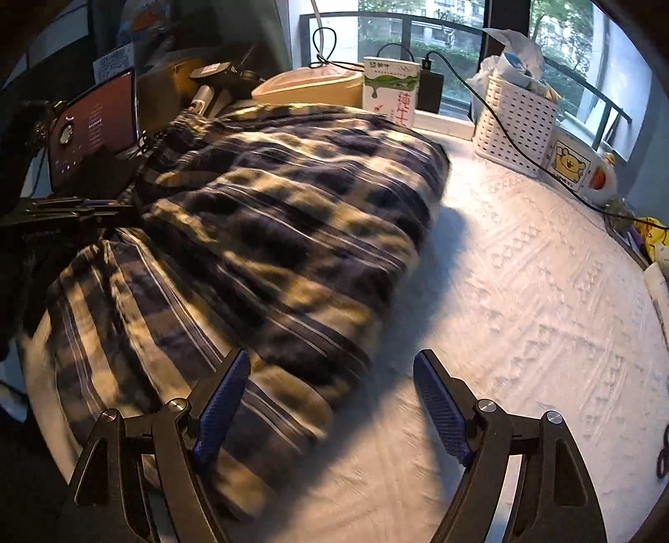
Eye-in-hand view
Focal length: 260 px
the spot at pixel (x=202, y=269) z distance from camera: 12.5 centimetres
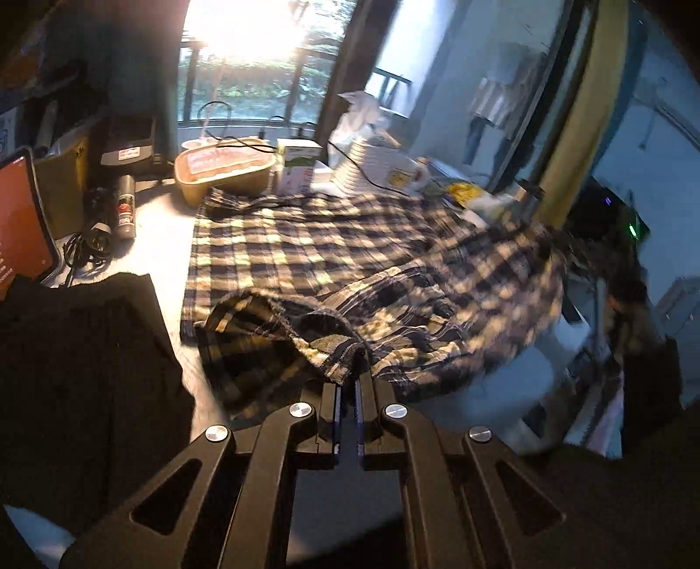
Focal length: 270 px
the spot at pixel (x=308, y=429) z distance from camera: 7.5 centimetres
